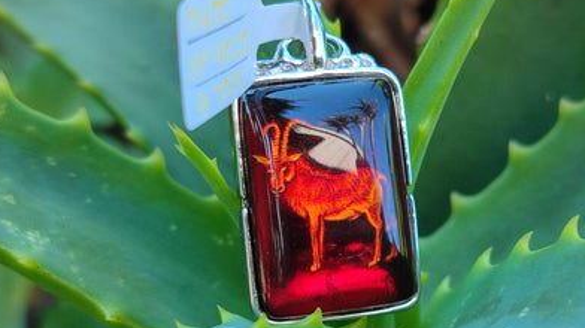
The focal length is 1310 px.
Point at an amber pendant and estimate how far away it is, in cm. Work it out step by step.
Location: (326, 184)
Opposite edges: (308, 2), (338, 315)
Size in the image = sqrt((338 - 308)**2 + (315 - 2)**2) = 314 px
Actual size ~ 4.1 cm
Distance from the camera = focal length * actual size / size in the image = 1310 * 4.1 / 314 = 17.1 cm
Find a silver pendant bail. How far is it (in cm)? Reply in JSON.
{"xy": [314, 33], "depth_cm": 17.4}
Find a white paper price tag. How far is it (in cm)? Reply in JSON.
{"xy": [226, 41], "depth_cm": 15.9}
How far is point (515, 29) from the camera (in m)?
0.218
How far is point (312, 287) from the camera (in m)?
0.172
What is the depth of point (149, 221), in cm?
18.6
